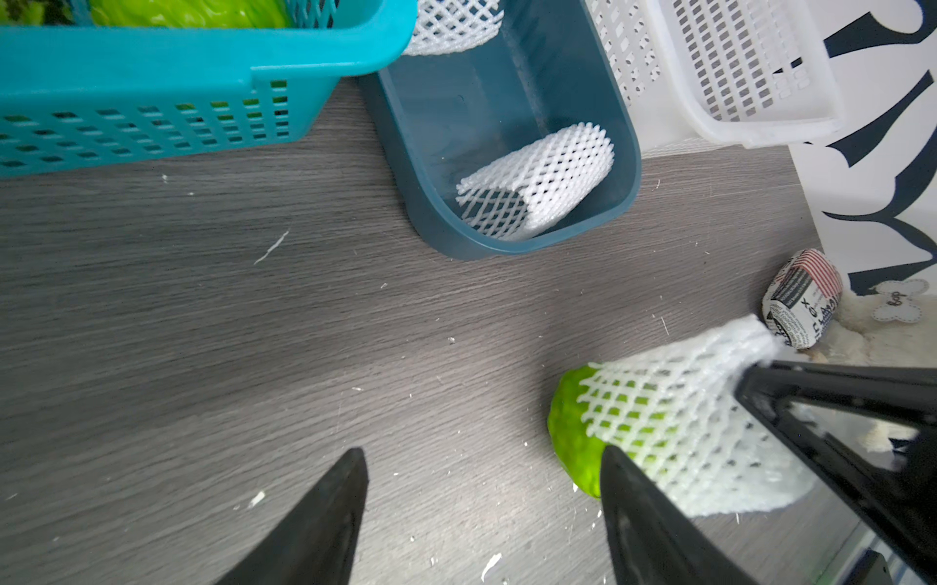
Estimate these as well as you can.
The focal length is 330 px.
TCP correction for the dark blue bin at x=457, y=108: left by 1 cm; up by 9 cm
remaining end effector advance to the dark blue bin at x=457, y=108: 20 cm
